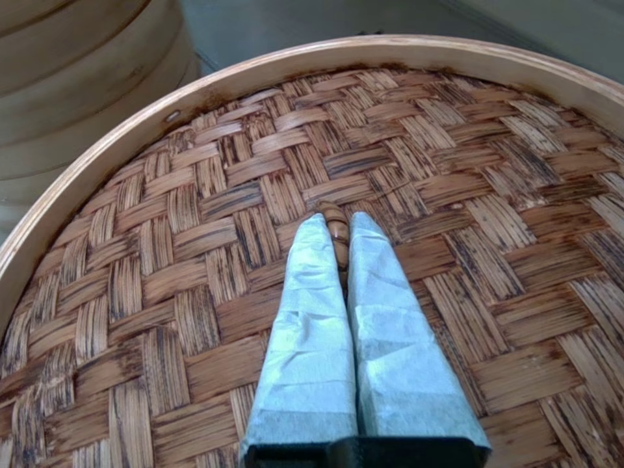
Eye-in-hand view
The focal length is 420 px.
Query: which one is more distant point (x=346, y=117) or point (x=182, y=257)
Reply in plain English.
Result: Between point (x=182, y=257) and point (x=346, y=117), the one that lies farther from the camera is point (x=346, y=117).
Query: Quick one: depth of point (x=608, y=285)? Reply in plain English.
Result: From where the picture was taken, point (x=608, y=285) is about 13.8 centimeters away.
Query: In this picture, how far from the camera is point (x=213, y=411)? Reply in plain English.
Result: Point (x=213, y=411) sits 13.2 centimeters from the camera.
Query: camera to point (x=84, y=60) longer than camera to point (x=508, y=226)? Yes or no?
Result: yes
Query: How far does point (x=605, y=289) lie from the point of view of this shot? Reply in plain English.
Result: As far as I can tell, point (x=605, y=289) is 13.7 centimeters from the camera.
